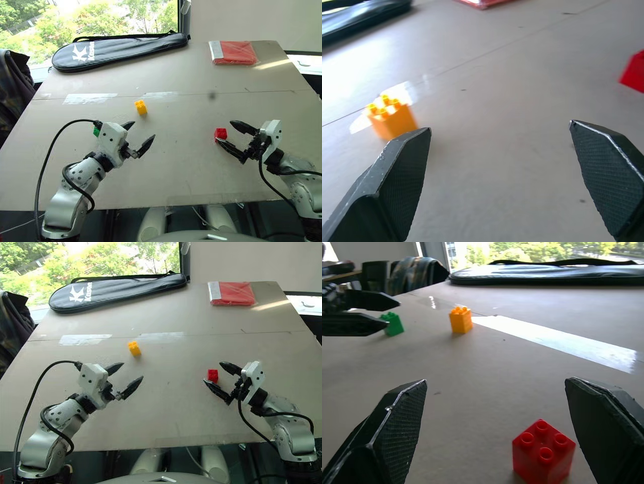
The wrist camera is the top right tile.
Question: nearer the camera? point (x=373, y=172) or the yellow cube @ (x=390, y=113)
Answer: point (x=373, y=172)

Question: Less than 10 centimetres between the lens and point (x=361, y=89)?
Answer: No

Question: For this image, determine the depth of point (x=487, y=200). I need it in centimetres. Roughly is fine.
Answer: 15

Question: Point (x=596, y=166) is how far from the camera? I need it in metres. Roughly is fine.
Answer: 0.08

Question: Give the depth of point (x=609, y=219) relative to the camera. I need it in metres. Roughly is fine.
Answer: 0.07

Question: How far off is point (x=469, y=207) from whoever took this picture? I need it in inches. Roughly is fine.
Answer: 6

